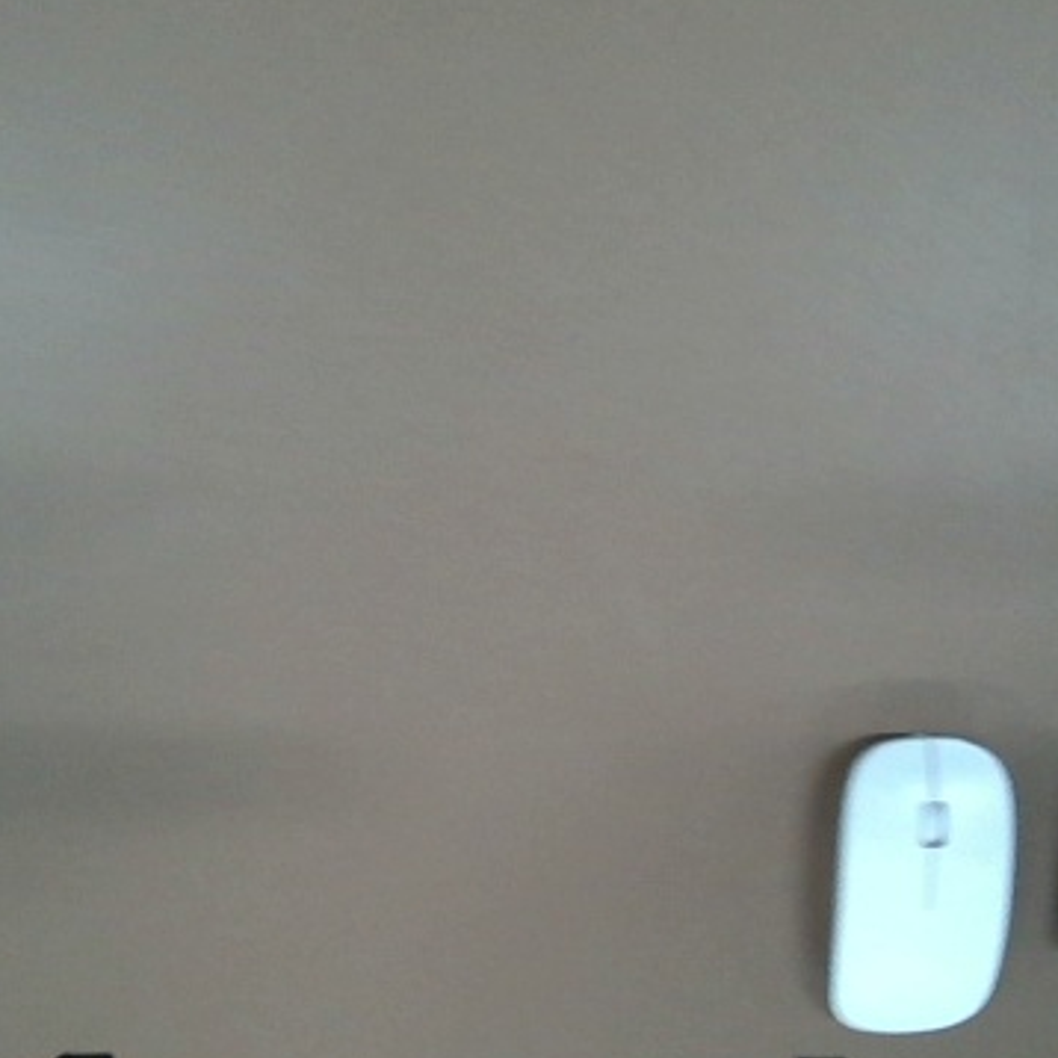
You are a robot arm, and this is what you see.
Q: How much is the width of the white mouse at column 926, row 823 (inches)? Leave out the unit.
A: 2.3
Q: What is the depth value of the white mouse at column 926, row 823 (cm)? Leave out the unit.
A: 37.8
